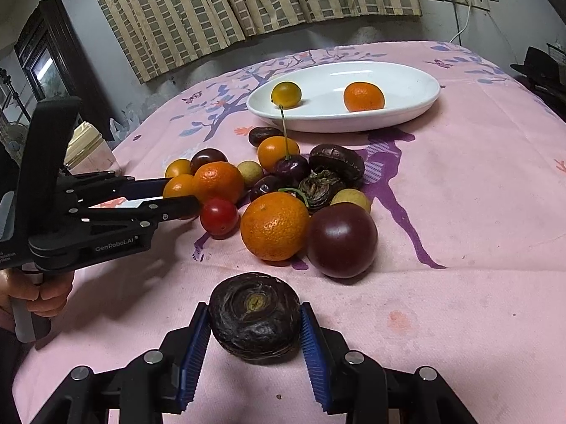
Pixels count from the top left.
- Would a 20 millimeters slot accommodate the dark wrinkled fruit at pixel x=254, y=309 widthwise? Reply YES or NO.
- NO
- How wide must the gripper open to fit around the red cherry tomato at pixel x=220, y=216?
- Roughly 29 millimeters.
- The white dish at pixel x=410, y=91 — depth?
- Looks like 250 millimeters.
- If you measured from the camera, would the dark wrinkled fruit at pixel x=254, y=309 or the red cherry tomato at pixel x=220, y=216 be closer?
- It's the dark wrinkled fruit.
